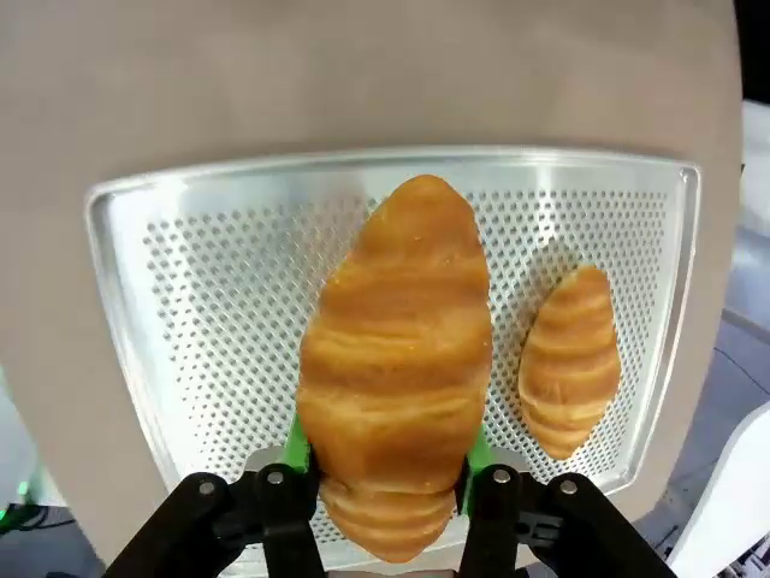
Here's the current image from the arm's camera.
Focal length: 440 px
Q: Relative position in the image: is the bread near [397, 348] right or left of the baking tray near [214, 255]?
A: right
Q: Does the baking tray near [214, 255] have to move farther from or closer to the camera to get to the bread near [397, 348]?
A: closer
Q: Considering only the image's vertical axis, to reach the baking tray near [214, 255], which way does the bread near [397, 348] need to move?
A: up
Q: Is the width of the bread near [397, 348] over 12 cm? Yes or no?
A: No.
